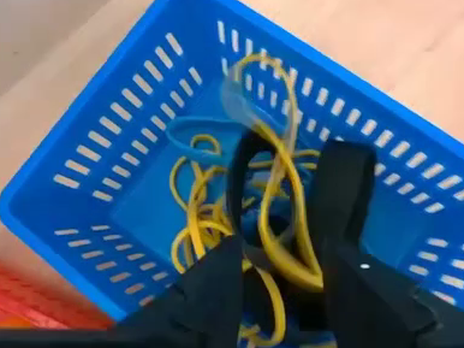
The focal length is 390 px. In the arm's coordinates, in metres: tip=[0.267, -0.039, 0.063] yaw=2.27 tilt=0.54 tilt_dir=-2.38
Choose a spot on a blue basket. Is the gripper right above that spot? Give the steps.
Blue basket: pixel (97, 182)
Spot straight below the gripper: (277, 255)
Gap right in the picture ≈ -0.076 m
Gap up in the picture ≈ 0.031 m
Picture right, in the arm's axes = (cos(yaw), sin(yaw)) = (cos(2.27), sin(2.27)) = (-0.644, 0.765)
Picture up, in the arm's axes = (-sin(yaw), cos(yaw)) = (-0.765, -0.644)
Move = gap right × picture right + gap up × picture up = -0.076 × (-0.644, 0.765) + 0.031 × (-0.765, -0.644) = (0.025, -0.078) m
New position = tip + move = (0.267, -0.039) + (0.025, -0.078) = (0.292, -0.117) m
Length of the move = √(0.025² + (-0.078)²) = 0.082 m
Lined up (within 0.02 m)? 0.082 ≥ 0.02, so no
